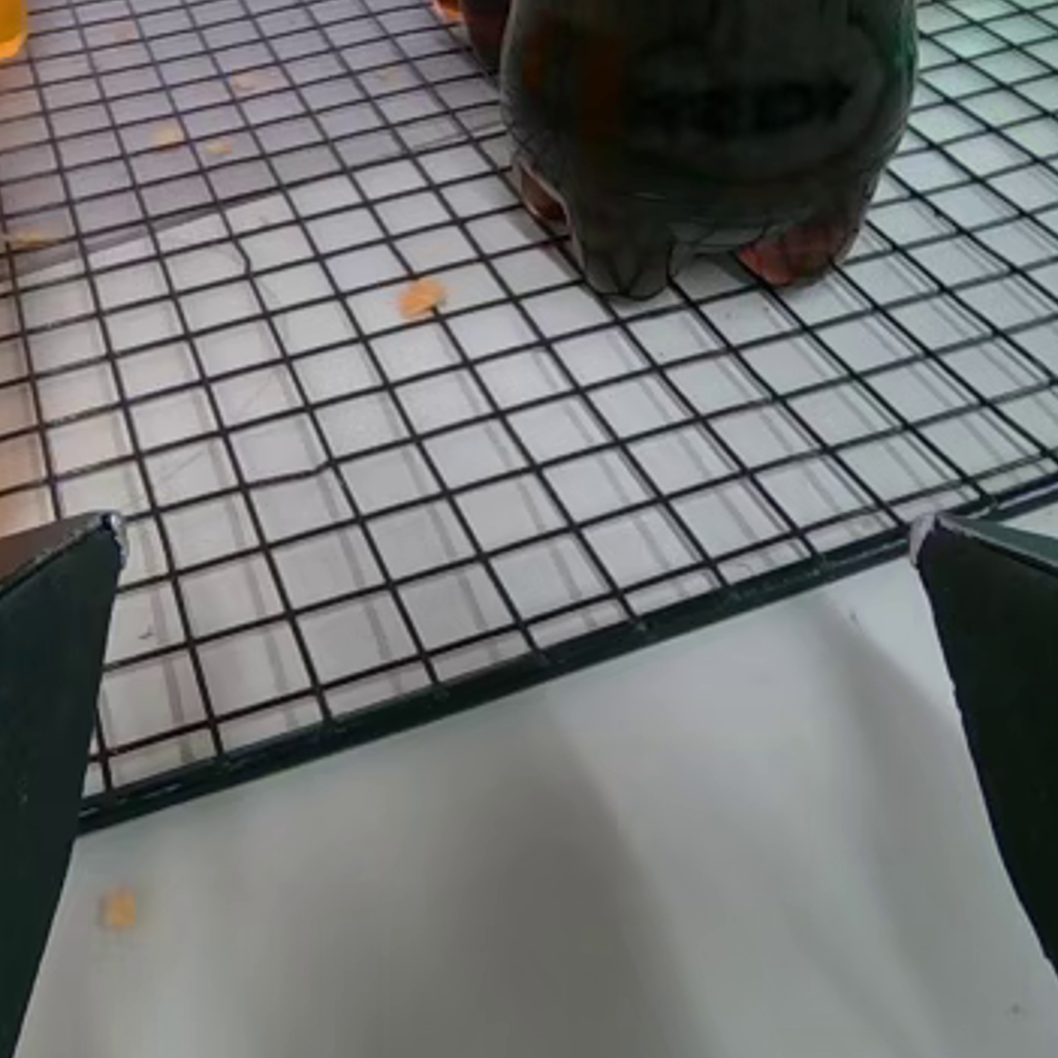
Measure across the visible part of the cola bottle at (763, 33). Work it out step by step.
Real size ≈ 5.9 cm
Opposite edges: (507, 33), (914, 33)
Size in the image = 914 − 507 = 407 px
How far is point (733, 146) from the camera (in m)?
0.170
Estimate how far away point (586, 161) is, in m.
0.178
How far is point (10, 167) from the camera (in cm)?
25.2
